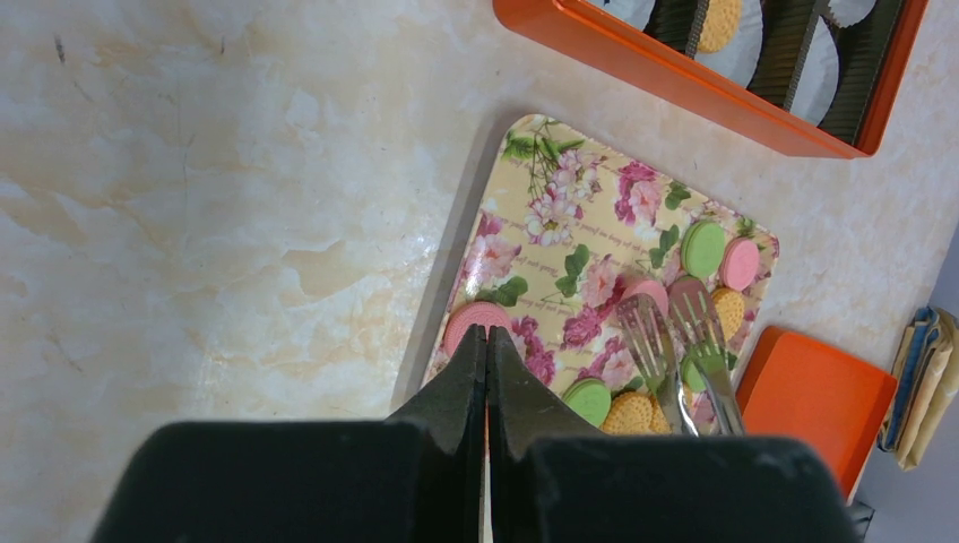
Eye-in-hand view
The orange cookie at x=628, y=421 is located 27.4cm from the end effector's fingertips.
Along where the gripper points, the separation between its tips and the floral tray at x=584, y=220 is 15.4cm.
To bring the tool in line with the floral tray, nudge it right.
